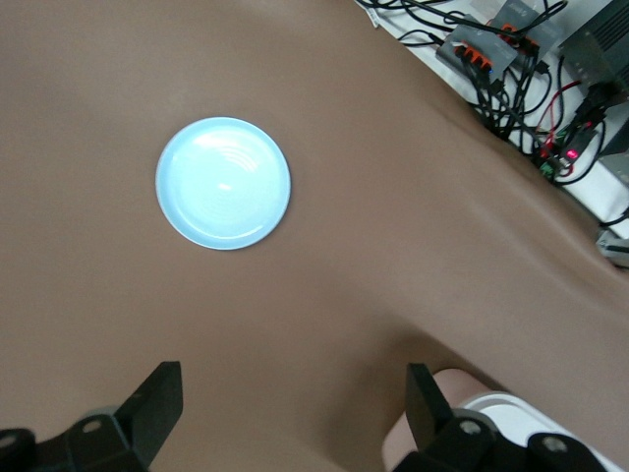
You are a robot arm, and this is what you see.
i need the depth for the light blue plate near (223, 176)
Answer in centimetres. ~54.7 cm
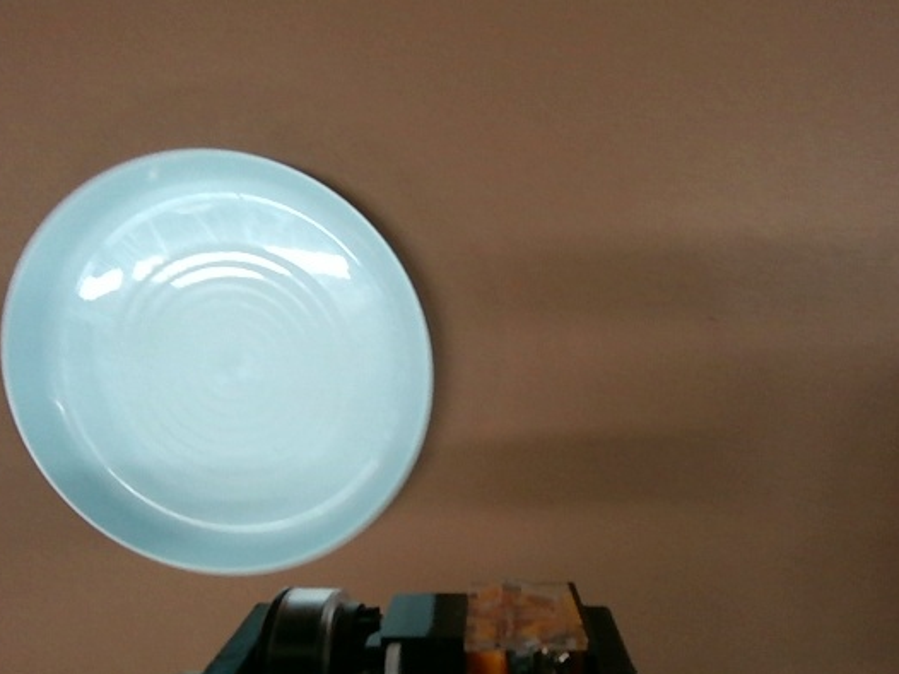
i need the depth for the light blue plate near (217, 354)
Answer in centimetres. ~29.9 cm
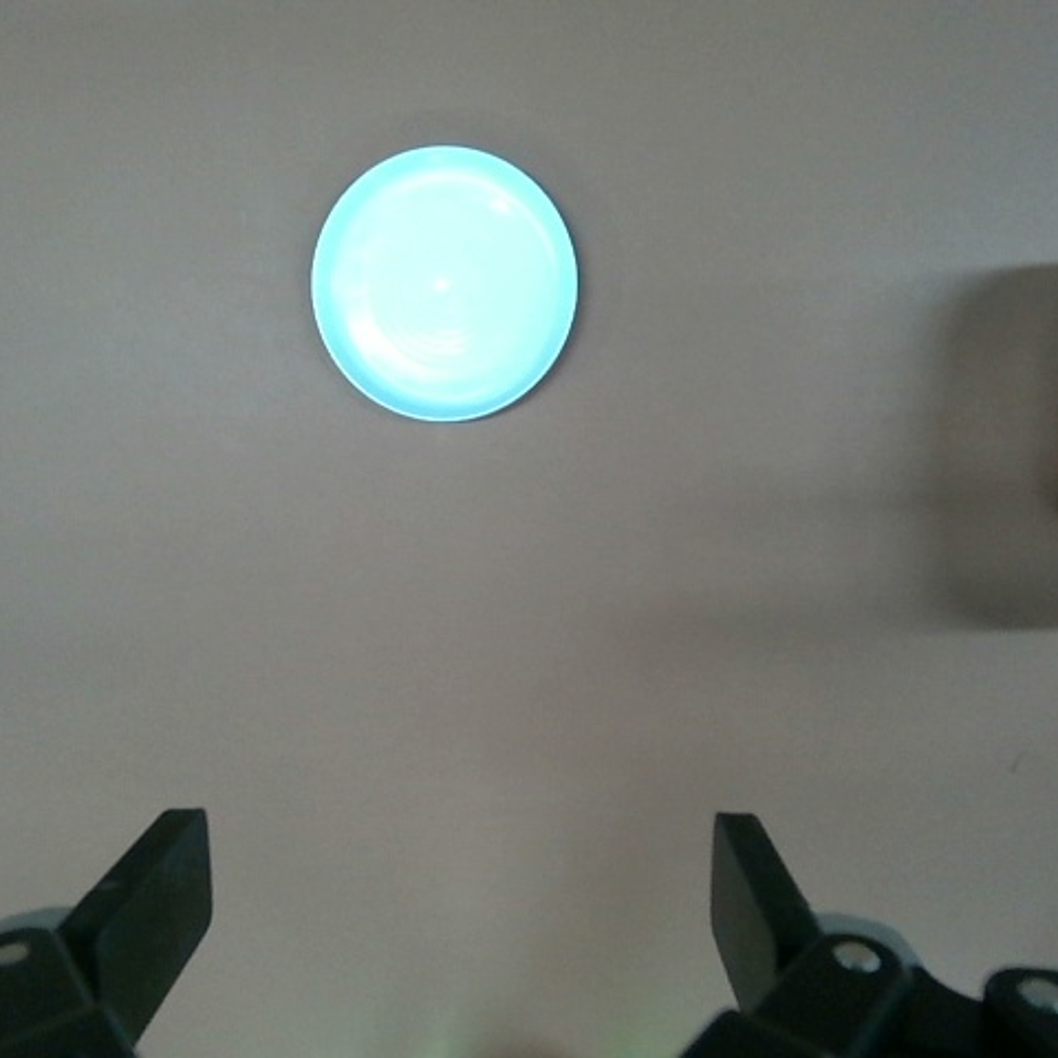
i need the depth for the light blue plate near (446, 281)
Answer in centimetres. ~60.1 cm
